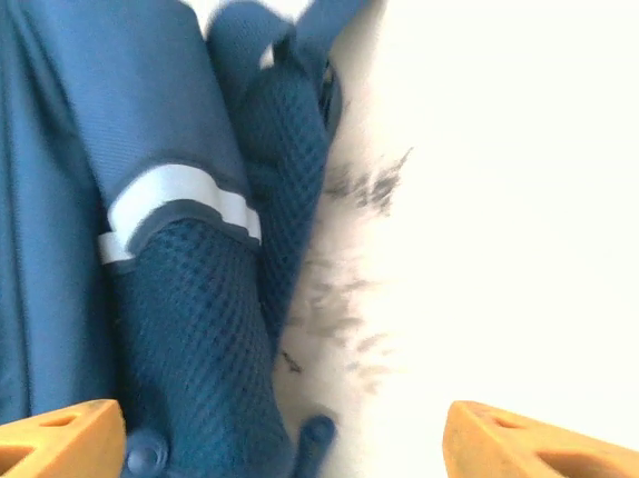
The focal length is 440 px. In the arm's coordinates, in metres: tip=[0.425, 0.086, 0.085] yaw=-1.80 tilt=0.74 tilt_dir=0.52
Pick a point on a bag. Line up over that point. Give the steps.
Bag: at (205, 356)
Going straight down, the gripper lands at: (391, 369)
Gap right in the picture: about -0.029 m
Gap up in the picture: about 0.011 m
Picture right, in the arm's axes = (cos(yaw), sin(yaw)) = (cos(-1.80), sin(-1.80)) = (-0.227, -0.974)
Picture up, in the arm's axes = (-sin(yaw), cos(yaw)) = (0.974, -0.227)
Move = gap right * picture right + gap up * picture up = -0.029 * (-0.227, -0.974) + 0.011 * (0.974, -0.227) = (0.017, 0.026) m
Target = tip + move = (0.425, 0.086) + (0.017, 0.026) = (0.442, 0.112) m
Length of the move = sqrt(0.017^2 + 0.026^2) = 0.031 m
Lined up to begin with (within 0.02 m)? 0.031 >= 0.02, so no
